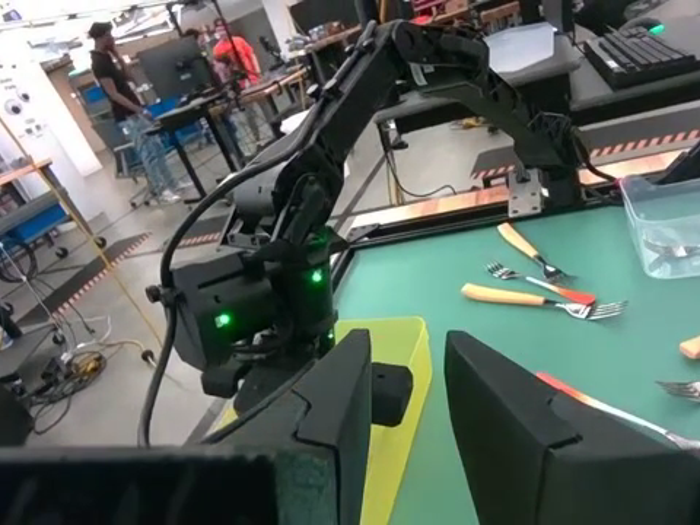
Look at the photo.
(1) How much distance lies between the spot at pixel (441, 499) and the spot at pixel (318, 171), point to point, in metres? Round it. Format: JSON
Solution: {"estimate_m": 0.29}
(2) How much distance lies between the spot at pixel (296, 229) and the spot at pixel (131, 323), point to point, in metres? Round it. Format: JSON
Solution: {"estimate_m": 3.31}
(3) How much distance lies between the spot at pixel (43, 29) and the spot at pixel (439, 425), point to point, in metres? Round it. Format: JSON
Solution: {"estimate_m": 6.63}
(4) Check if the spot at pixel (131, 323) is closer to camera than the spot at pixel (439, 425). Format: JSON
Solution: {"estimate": false}
